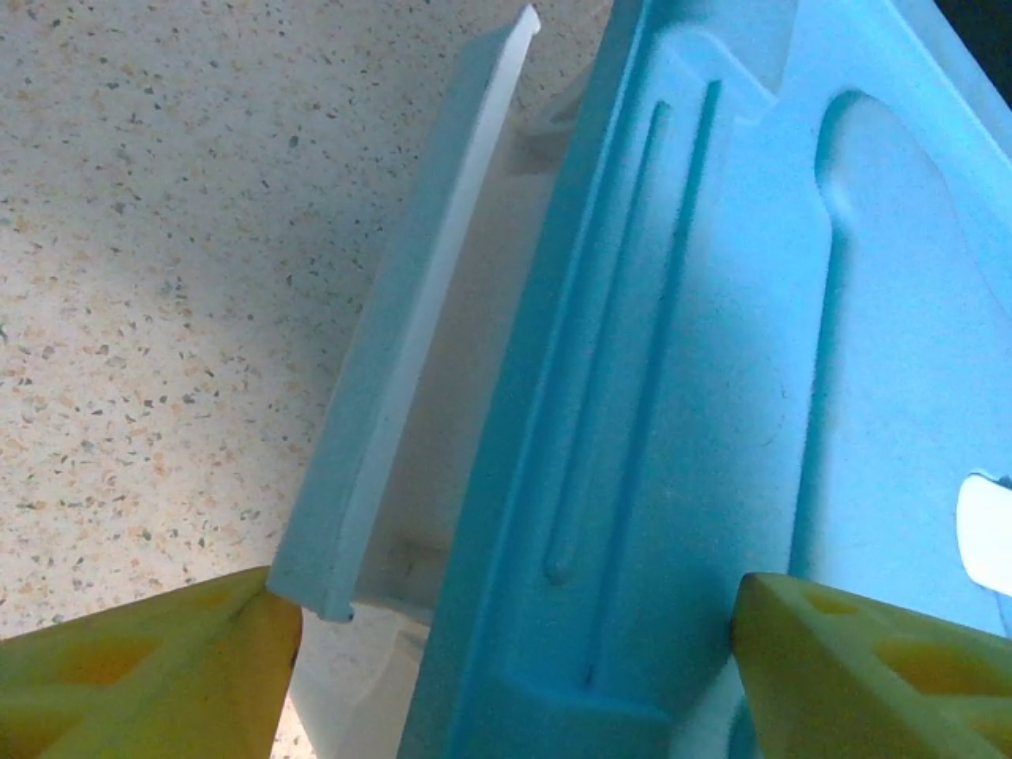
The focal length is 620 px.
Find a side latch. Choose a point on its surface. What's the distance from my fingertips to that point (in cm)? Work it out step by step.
Where the fingertips would meet: pixel (514, 604), depth: about 9.3 cm
Side latch: pixel (404, 350), depth: about 8.2 cm
Forward = object depth - fingertip depth = 8.2 - 9.3 = -1.1 cm
Right of the fingertips: about -1.5 cm
Down from the fingertips: about -3.8 cm
Straight-line distance = sqrt(forward^2 + right^2 + down^2) = sqrt((-1.1)^2 + (-1.5)^2 + (-3.8)^2) = 4.2 cm
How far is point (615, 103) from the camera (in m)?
0.092
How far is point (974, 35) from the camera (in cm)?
35.6
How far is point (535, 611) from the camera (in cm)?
7.5
